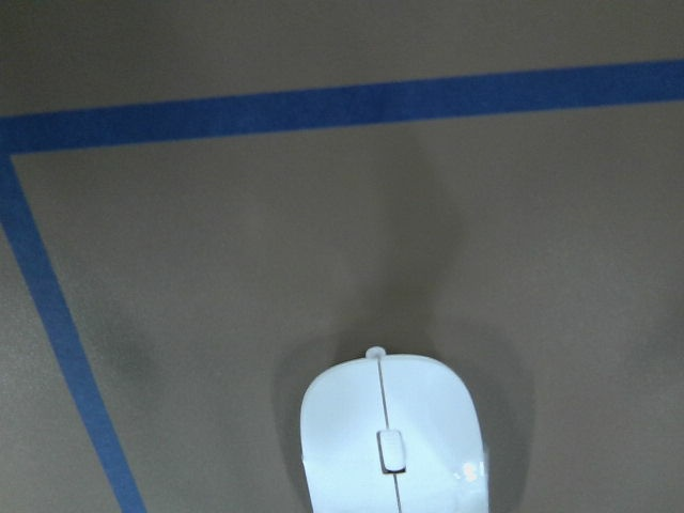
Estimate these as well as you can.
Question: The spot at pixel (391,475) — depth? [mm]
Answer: 154

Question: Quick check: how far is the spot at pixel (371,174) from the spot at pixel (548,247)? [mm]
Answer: 57

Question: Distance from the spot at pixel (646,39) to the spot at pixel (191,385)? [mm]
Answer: 165

